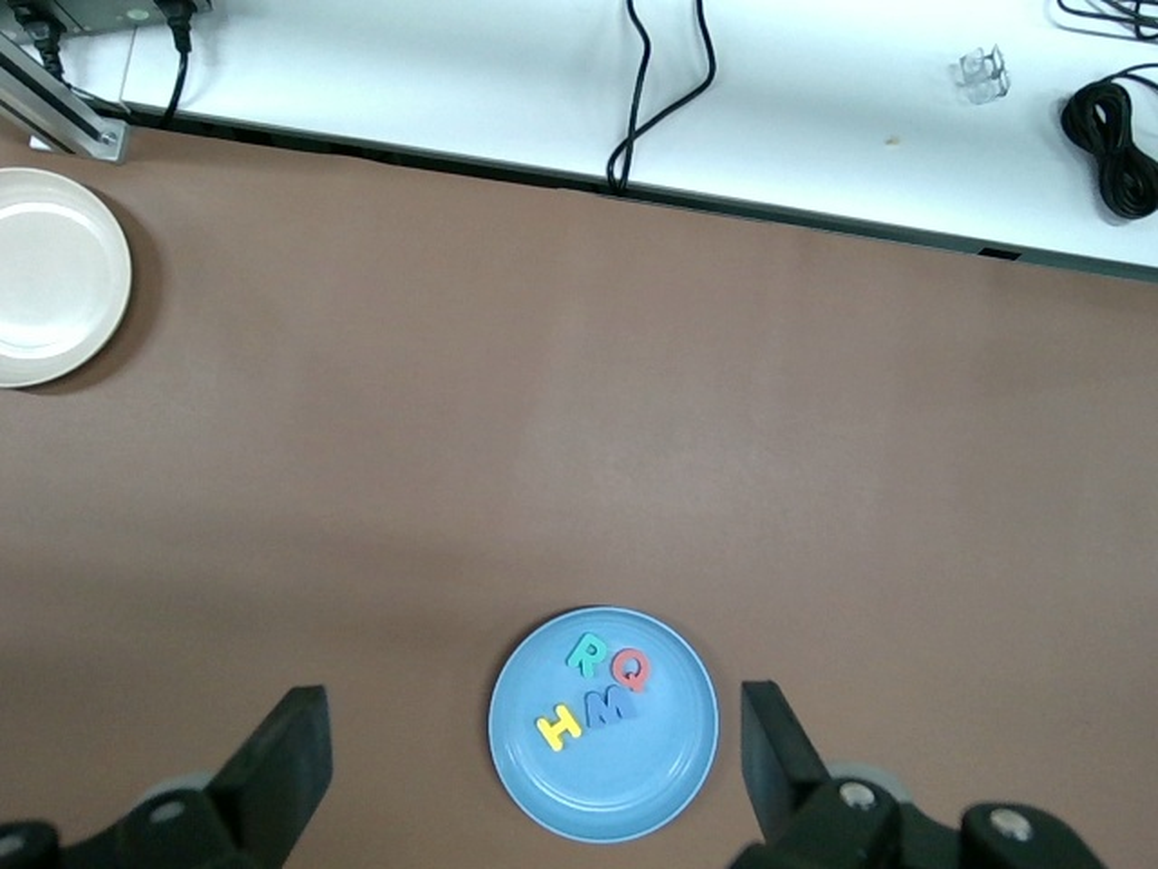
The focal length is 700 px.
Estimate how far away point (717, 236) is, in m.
0.670
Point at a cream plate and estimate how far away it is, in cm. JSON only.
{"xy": [46, 335], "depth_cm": 62.8}
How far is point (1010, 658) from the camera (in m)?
0.641
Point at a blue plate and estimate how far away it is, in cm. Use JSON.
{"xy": [614, 788], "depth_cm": 60.9}
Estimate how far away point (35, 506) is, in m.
0.618
